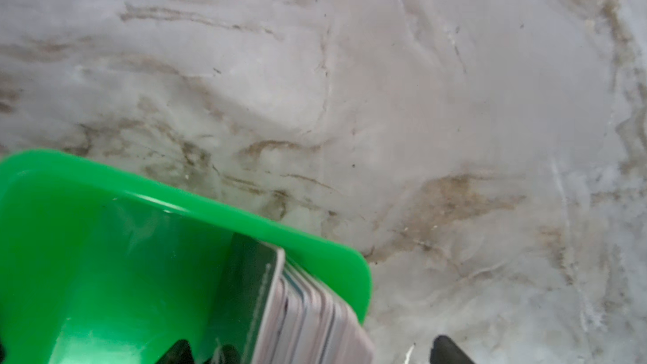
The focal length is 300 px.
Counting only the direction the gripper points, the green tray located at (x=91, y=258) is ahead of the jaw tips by 23 millimetres.
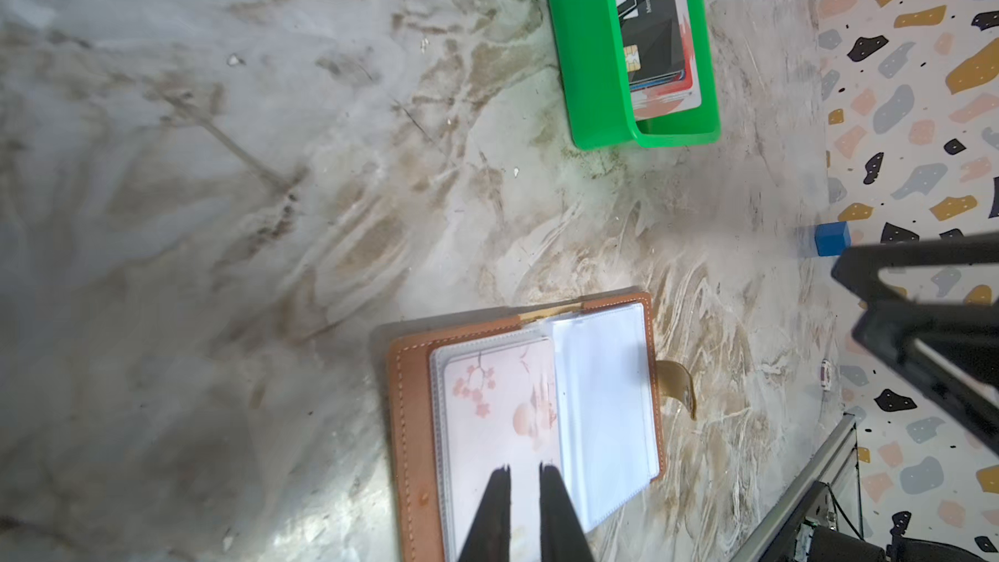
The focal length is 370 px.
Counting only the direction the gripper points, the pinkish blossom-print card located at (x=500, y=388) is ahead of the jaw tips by 56 millimetres.
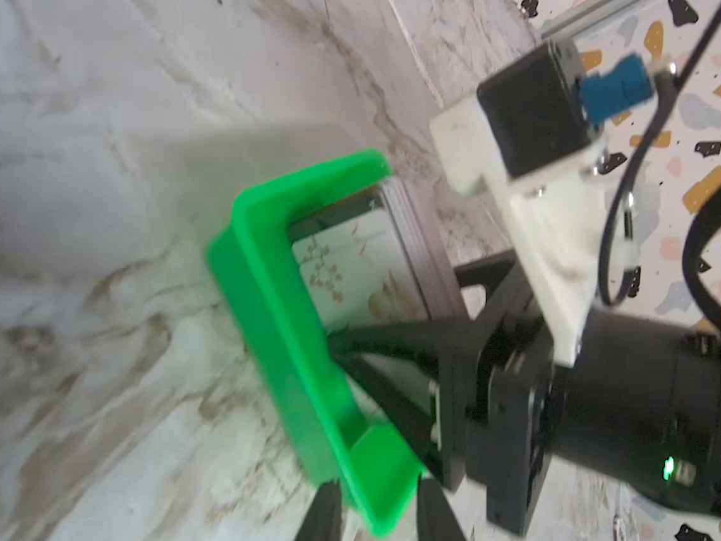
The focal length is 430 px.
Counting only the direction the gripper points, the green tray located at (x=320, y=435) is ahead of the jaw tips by 60 millimetres.
